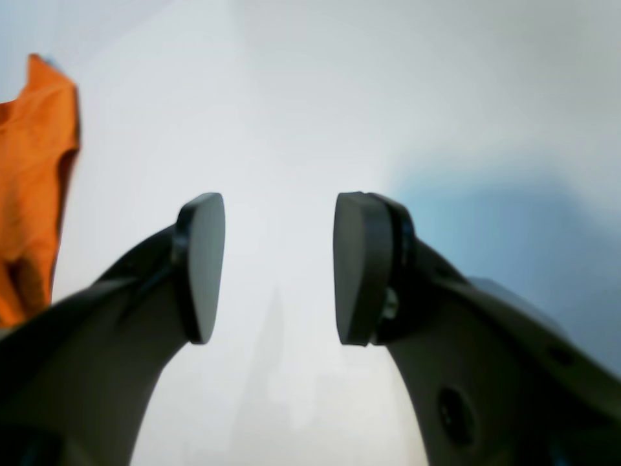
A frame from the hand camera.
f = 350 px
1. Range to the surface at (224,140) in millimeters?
263
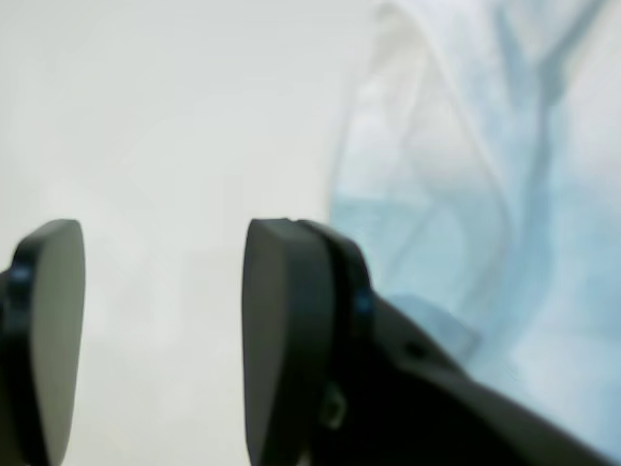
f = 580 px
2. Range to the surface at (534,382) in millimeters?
171
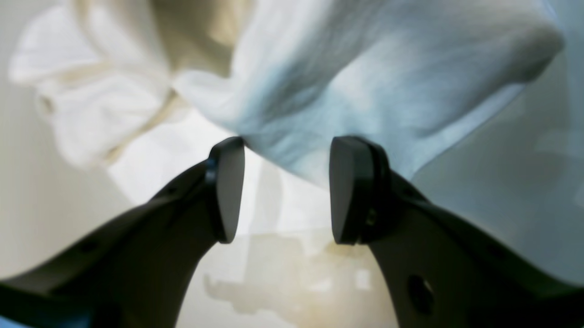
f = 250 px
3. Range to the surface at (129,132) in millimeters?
174
